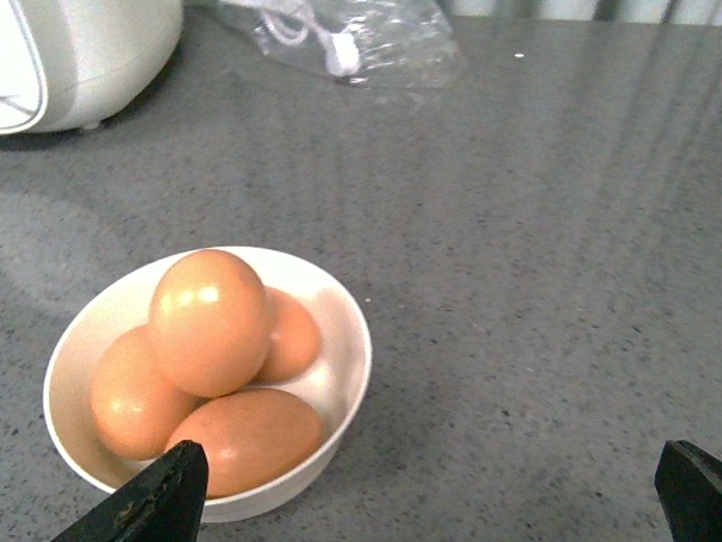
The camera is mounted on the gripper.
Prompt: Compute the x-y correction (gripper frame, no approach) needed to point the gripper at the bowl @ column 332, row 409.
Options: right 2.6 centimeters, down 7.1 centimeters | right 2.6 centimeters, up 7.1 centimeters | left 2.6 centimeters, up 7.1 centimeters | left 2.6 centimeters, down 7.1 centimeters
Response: left 2.6 centimeters, down 7.1 centimeters

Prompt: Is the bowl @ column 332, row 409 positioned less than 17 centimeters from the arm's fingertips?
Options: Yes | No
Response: Yes

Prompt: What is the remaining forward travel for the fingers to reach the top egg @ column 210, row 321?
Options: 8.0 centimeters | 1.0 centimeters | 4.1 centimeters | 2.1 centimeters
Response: 8.0 centimeters

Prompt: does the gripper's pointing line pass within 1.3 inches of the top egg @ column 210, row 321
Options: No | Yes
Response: No

